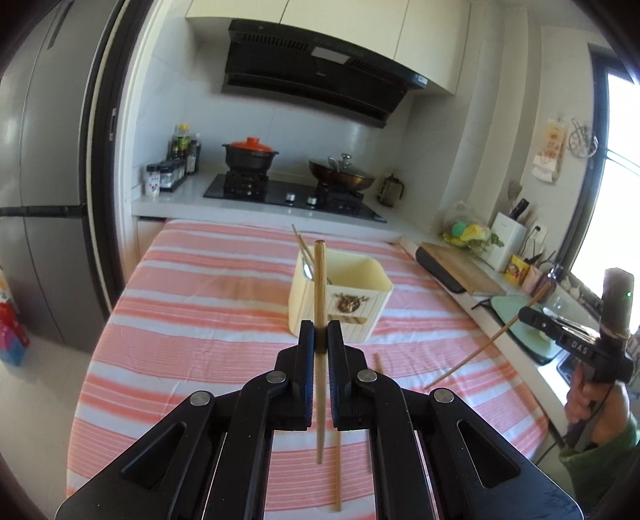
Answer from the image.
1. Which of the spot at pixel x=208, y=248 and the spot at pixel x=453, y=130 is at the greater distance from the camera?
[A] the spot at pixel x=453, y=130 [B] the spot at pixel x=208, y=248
A
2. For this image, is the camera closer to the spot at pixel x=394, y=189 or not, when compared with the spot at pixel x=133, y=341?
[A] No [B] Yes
A
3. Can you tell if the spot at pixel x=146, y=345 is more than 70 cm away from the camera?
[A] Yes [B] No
B
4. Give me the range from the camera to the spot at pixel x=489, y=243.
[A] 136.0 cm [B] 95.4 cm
B
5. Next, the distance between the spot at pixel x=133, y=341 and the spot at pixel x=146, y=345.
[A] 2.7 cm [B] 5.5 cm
A
